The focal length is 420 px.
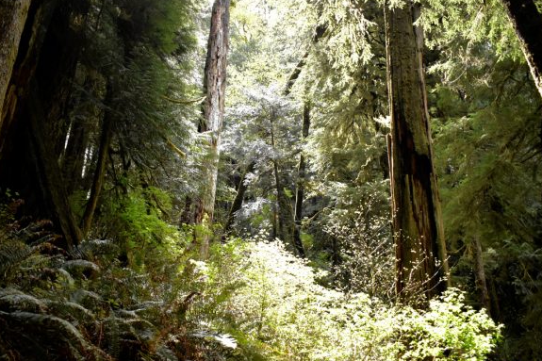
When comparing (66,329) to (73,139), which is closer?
(66,329)

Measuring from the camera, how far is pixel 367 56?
6924 mm

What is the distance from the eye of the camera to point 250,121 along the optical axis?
1756 cm

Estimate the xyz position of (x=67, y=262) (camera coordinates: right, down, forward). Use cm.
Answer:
(-147, 59, 304)

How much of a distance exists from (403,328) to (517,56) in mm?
3744

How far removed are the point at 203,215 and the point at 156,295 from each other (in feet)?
21.9

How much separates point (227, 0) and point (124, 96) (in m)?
6.60

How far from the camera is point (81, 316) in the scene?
2.51m

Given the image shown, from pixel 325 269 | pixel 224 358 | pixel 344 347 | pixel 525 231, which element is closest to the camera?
pixel 224 358

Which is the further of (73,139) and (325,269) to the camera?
(325,269)

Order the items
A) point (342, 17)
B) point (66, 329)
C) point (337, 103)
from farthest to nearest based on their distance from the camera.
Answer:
1. point (337, 103)
2. point (342, 17)
3. point (66, 329)

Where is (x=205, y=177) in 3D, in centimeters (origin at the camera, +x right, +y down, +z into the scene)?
(-138, -6, 891)

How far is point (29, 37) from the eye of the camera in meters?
4.55

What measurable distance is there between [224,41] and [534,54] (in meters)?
8.80

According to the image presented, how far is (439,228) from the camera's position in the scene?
207 inches

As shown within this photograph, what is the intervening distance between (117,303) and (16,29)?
286 cm

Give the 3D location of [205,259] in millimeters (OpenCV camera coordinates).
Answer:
(-1406, 1709, 9084)

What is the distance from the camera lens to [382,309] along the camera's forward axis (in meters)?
4.87

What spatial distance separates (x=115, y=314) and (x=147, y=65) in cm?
445

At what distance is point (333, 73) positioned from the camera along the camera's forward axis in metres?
10.6

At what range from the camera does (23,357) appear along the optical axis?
6.33 feet

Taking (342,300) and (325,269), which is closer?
(342,300)

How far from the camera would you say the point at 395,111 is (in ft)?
18.7
